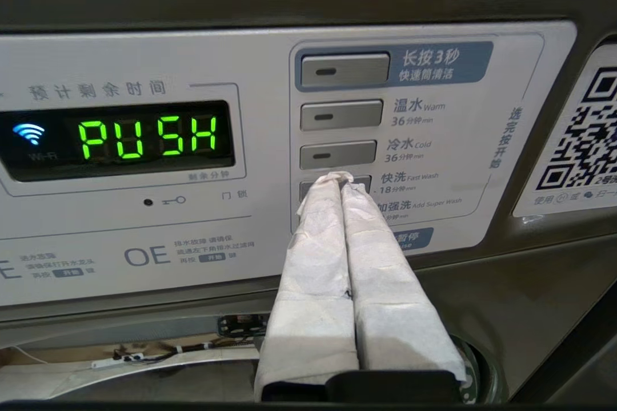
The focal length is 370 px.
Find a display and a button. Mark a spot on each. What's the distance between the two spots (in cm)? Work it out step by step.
Display: at (67, 143), depth ~ 11.0 cm
Button: at (344, 115), depth ~ 11.4 cm
Gap in the image plane ~ 8.3 cm
Depth gap = 11.4 - 11.0 = 0.4 cm
Total distance = sqrt(gap in the image plane**2 + depth gap**2) = sqrt(8.3**2 + 0.4**2) = 8.3 cm
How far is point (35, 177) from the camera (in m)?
0.116
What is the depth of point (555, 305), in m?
0.259
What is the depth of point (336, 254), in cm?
9.8
